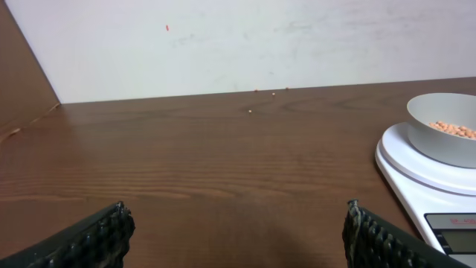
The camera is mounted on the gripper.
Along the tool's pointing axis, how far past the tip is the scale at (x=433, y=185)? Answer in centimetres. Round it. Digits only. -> 15
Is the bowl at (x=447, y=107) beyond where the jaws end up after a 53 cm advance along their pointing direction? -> no
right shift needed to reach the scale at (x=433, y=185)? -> yes
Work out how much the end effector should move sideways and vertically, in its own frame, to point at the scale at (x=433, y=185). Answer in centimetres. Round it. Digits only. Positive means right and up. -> 22, -10
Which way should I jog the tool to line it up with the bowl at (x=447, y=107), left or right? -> right
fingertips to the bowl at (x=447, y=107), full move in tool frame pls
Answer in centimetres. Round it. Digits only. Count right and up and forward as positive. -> 29, -4, 24
